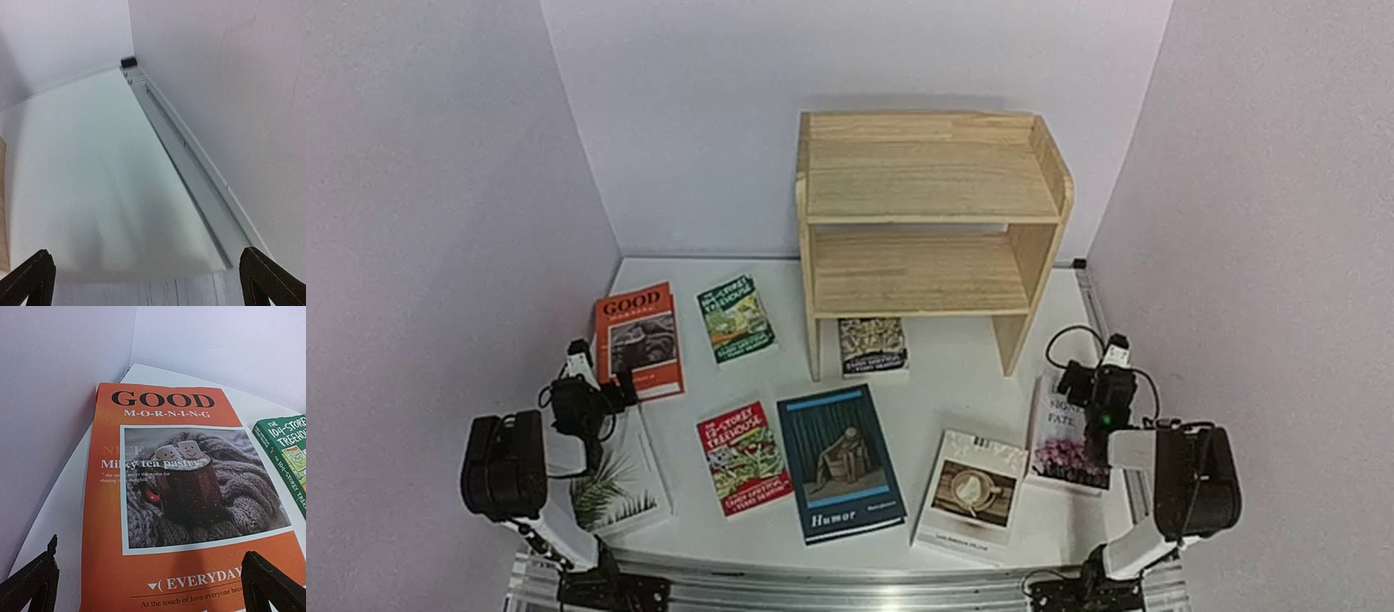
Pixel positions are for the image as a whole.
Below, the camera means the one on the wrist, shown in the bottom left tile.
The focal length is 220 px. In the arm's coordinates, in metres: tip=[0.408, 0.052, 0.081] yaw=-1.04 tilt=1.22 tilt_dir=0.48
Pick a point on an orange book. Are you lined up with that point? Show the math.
Orange book: pixel (170, 497)
Where the gripper would land if lowered vertically: (141, 582)
Gap right in the image ≈ 0.021 m
Gap up in the image ≈ 0.068 m
Image right, in the arm's axes = (cos(yaw), sin(yaw)) = (cos(-1.04), sin(-1.04)) = (0.506, -0.862)
Image up, in the arm's axes = (-sin(yaw), cos(yaw)) = (0.862, 0.506)
Move = gap right · image right + gap up · image up = 0.021 · (0.506, -0.862) + 0.068 · (0.862, 0.506) = (0.069, 0.016) m
New position = tip + move = (0.408, 0.052) + (0.069, 0.016) = (0.477, 0.068) m
Length of the move = √(0.069² + 0.016²) = 0.071 m
Lined up (within 0.02 m)? 0.071 ≥ 0.02, so no
